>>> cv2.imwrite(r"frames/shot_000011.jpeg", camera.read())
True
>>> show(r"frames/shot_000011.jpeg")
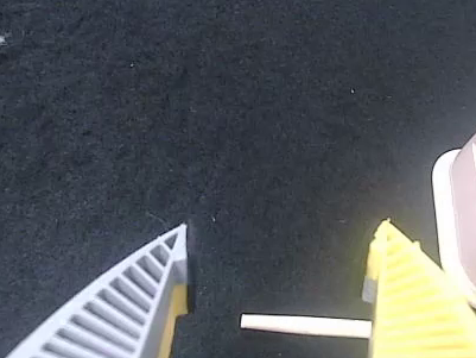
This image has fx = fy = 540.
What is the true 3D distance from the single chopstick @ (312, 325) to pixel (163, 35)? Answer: 14.5 centimetres
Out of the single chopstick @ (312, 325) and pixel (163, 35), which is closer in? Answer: the single chopstick @ (312, 325)
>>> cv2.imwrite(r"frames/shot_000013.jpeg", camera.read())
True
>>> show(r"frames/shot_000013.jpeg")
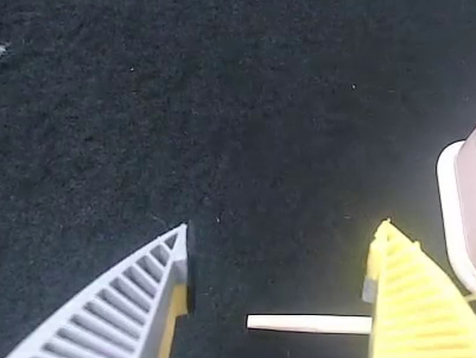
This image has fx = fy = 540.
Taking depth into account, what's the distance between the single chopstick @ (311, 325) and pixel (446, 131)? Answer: 11.4 centimetres
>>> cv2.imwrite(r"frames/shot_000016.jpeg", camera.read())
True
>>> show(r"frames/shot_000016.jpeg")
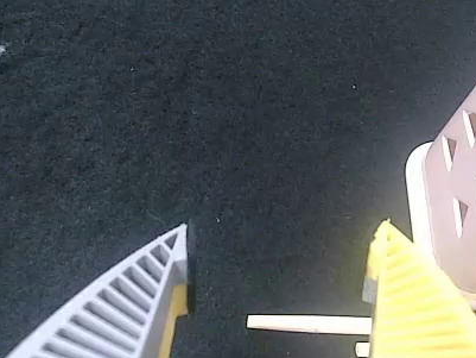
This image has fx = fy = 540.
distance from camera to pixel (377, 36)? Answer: 27.0 centimetres
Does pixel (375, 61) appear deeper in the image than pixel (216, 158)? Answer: yes
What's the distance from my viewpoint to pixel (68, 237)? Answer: 19.5 centimetres
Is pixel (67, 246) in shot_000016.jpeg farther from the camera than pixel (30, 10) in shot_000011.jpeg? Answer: no
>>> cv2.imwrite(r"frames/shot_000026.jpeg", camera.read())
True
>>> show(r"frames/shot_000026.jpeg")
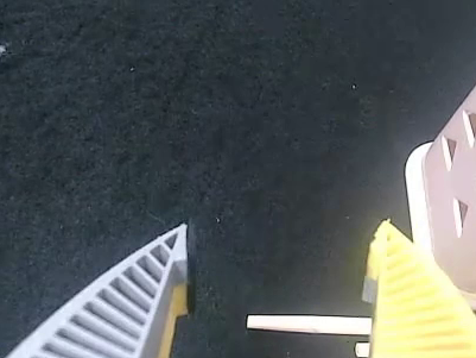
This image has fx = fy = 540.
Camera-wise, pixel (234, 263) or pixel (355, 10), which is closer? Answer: pixel (234, 263)
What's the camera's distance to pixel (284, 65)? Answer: 25.1 centimetres
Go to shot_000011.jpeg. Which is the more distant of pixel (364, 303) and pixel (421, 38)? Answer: pixel (421, 38)
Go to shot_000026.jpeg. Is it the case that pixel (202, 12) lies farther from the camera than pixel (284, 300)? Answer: yes
